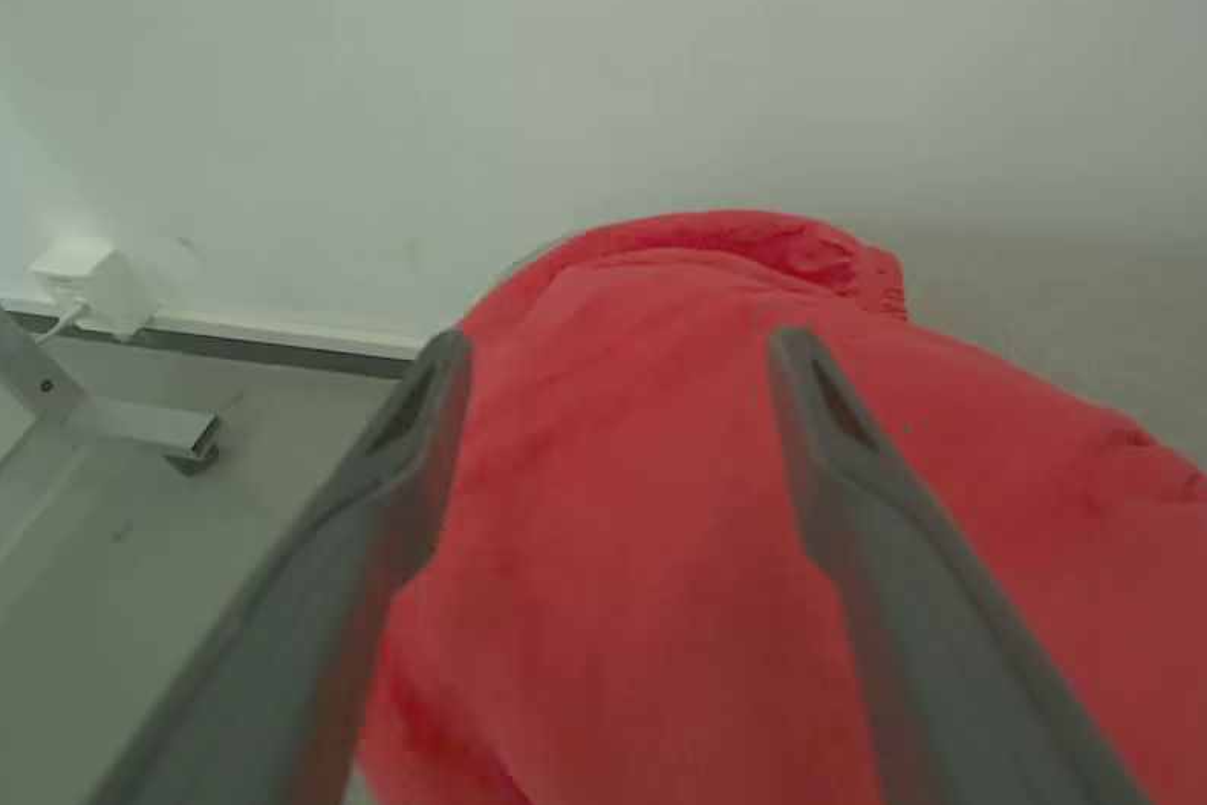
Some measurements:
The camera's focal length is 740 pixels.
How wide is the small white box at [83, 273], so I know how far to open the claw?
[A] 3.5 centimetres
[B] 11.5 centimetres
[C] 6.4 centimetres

B

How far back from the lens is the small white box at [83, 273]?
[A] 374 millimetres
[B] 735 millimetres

B

